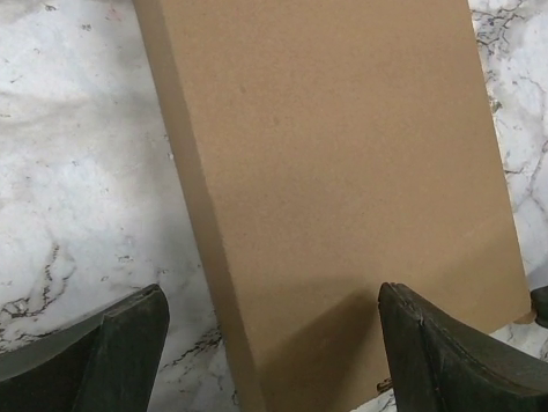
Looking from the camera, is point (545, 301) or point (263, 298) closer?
point (263, 298)

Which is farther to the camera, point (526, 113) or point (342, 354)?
point (526, 113)

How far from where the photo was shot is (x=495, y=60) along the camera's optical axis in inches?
9.62

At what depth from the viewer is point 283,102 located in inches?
5.75

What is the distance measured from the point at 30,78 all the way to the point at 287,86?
7.9cm

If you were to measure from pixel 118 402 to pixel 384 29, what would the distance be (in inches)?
5.84

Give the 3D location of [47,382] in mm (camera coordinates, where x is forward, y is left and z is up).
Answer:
(77, 39, -30)

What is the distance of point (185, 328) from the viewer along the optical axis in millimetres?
156

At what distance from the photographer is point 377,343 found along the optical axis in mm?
153

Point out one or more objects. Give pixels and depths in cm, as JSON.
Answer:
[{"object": "paper box", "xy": [325, 174], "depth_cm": 15.0}]

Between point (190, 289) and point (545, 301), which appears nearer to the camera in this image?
point (190, 289)

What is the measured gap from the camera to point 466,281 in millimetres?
174

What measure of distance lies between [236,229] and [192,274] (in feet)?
0.11

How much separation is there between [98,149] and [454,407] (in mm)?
127

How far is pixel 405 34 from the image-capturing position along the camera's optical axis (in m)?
0.17

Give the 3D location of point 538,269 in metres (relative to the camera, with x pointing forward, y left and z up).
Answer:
(0.245, -0.149, -0.035)

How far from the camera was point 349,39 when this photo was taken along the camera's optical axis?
16.0cm

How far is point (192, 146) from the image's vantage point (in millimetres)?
137
